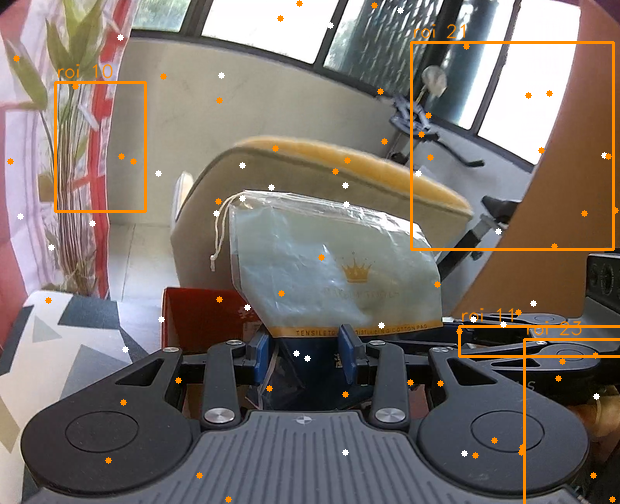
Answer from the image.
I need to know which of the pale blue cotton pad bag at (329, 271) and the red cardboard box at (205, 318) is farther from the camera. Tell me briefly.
That's the red cardboard box.

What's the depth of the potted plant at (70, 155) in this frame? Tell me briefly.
Approximately 38.3 centimeters.

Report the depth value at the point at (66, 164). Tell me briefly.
Maybe 38.0 centimeters.

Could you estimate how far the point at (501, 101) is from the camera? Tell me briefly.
Around 118.8 centimeters.

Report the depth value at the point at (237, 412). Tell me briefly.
Looks like 6.1 centimeters.

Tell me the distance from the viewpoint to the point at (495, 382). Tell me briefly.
Estimated at 6.5 centimeters.

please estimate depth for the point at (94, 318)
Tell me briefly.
About 35.7 centimeters from the camera.

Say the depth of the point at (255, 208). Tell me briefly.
Depth: 16.2 centimeters.

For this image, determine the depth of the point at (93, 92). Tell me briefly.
The camera is 38.8 centimeters from the point at (93, 92).

